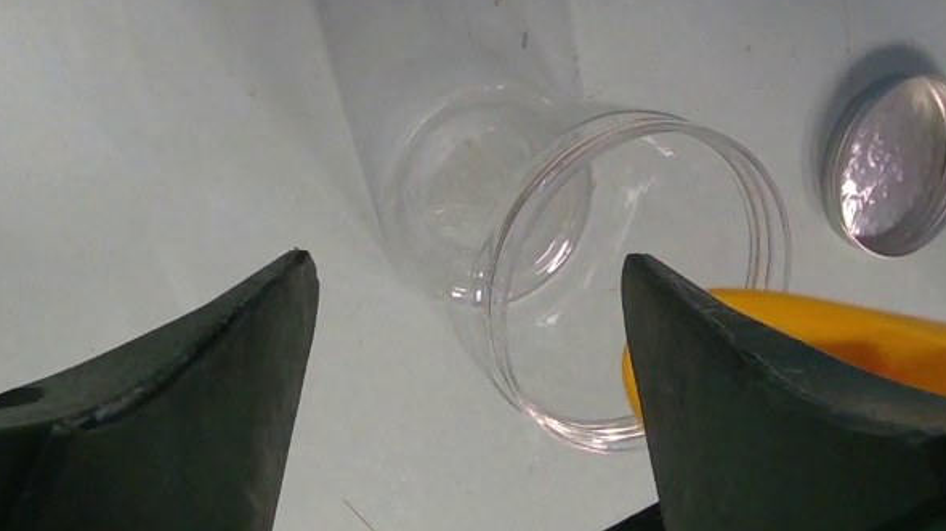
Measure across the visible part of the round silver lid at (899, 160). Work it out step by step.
Real size ≈ 8.7 cm
Opposite edges: (857, 245), (941, 78)
Size in pixels = √((941 - 857)² + (245 - 78)²) = 187 px
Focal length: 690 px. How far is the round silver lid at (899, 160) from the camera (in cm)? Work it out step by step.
Depth = focal length × real size / size in pixels = 690 × 8.7 / 187 = 32.1 cm
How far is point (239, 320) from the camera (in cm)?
10.3
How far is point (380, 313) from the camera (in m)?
0.25
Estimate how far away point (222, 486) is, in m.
0.10
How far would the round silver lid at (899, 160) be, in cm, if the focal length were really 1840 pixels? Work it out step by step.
Depth = focal length × real size / size in pixels = 1840 × 8.7 / 187 = 85.6 cm
